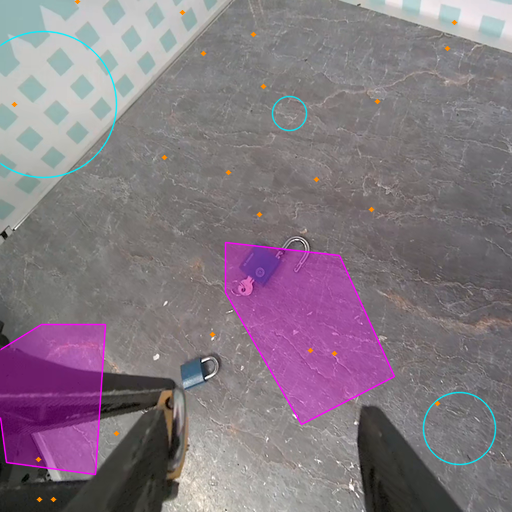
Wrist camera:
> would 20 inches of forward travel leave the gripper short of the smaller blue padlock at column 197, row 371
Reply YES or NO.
NO
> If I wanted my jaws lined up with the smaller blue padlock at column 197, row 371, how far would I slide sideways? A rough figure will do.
left by 3 inches
